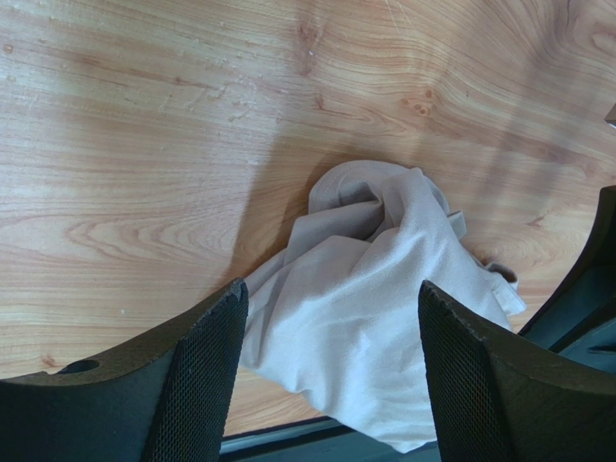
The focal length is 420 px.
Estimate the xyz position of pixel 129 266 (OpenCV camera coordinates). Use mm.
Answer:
(-97, 19, 232)

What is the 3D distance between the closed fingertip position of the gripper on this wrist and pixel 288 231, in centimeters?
12.1

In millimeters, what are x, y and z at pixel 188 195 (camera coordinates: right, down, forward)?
(-64, -19, 229)

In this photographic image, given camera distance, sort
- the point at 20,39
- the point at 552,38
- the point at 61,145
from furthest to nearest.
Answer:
the point at 552,38 > the point at 61,145 > the point at 20,39

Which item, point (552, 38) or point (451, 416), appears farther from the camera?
point (552, 38)

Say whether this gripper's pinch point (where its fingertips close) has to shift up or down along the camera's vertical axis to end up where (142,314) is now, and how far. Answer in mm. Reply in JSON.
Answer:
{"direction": "down", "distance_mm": 29}

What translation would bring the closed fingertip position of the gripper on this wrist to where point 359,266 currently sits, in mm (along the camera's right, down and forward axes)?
(21, -1, 83)

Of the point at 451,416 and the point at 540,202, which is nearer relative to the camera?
the point at 451,416

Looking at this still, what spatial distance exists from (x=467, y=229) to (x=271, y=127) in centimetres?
19.7

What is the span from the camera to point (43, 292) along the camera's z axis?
0.719 feet

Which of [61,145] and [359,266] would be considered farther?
[359,266]

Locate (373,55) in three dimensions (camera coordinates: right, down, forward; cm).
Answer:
(3.8, -10.1, 23.8)

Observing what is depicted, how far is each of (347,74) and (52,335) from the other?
0.216 metres

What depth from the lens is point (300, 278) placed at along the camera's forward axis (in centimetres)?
24.2

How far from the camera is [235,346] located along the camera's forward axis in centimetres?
13.1

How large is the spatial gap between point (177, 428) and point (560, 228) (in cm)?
42.7

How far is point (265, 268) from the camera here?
0.259 meters

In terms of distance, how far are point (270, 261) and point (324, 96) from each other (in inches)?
4.07

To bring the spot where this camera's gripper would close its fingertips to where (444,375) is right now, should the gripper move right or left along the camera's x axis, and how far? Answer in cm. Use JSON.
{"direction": "right", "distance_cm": 2.8}

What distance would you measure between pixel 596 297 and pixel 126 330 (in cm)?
28.9

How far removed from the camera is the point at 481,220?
13.54 inches

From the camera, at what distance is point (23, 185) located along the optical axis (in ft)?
0.639

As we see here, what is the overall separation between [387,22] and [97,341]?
245 millimetres

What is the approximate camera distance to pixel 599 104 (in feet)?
1.132

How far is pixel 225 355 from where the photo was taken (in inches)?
4.70

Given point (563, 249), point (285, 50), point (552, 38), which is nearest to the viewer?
point (285, 50)

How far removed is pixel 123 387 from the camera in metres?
0.064
